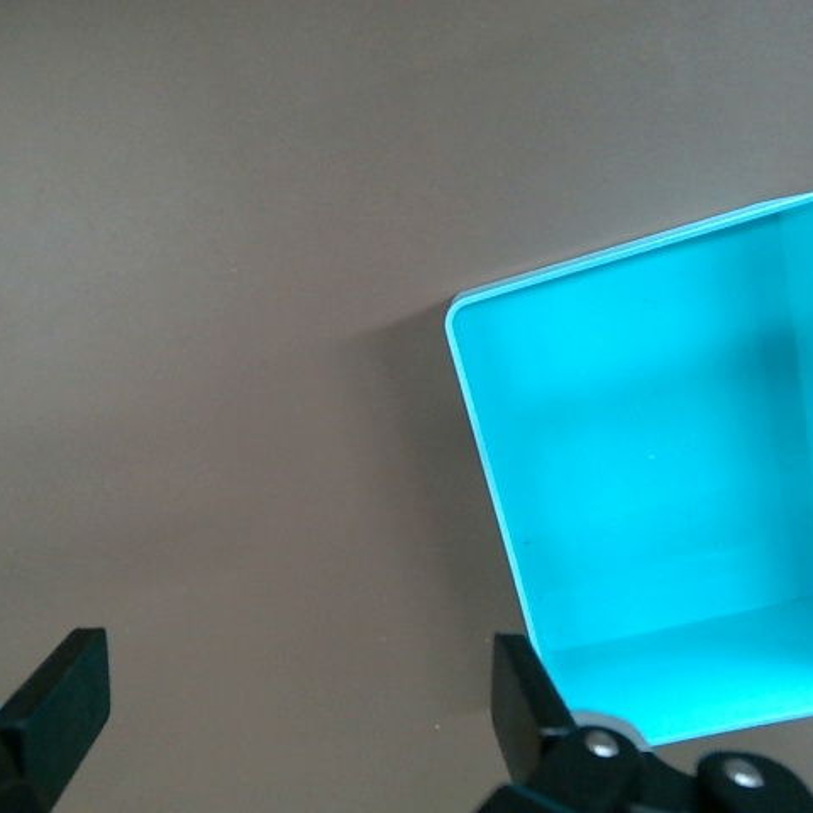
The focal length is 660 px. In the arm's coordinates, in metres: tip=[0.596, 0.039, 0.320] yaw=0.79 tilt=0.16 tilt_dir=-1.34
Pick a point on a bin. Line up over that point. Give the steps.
Bin: at (651, 508)
Going straight down, the gripper lands at: (367, 381)
Offset right in the image: about 0.212 m
Offset up in the image: about -0.096 m
Image right, in the arm's axes = (cos(yaw), sin(yaw)) = (cos(0.79), sin(0.79)) = (0.704, 0.710)
Image up, in the arm's axes = (-sin(yaw), cos(yaw)) = (-0.710, 0.704)
Move = offset right * image right + offset up * image up = 0.212 * (0.704, 0.710) + (-0.096) * (-0.710, 0.704) = (0.217, 0.083) m
Target = tip + move = (0.596, 0.039) + (0.217, 0.083) = (0.813, 0.122) m
Length of the move = sqrt(0.217^2 + 0.083^2) = 0.232 m
Lined up to begin with (within 0.02 m)? 0.232 >= 0.02, so no
